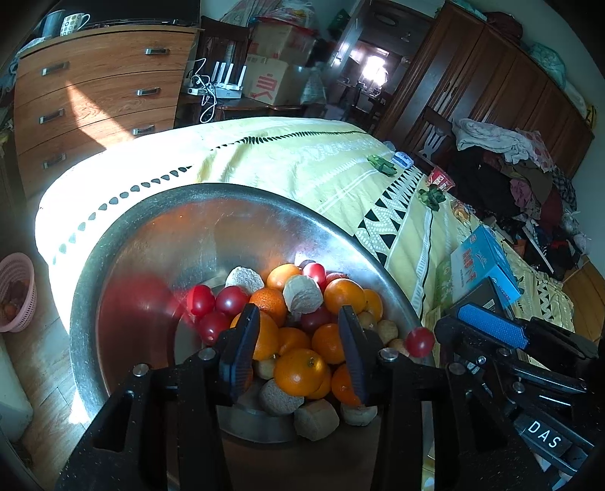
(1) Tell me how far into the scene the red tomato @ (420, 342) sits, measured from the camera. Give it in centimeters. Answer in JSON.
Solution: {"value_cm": 15.1}
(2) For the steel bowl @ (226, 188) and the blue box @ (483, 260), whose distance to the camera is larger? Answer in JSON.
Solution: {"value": "blue box"}
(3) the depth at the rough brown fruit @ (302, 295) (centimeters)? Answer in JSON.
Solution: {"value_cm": 18.8}
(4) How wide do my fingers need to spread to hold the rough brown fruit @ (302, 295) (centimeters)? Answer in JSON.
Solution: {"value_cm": 3.1}
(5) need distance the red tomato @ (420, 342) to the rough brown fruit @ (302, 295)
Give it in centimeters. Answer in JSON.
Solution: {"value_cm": 10.2}
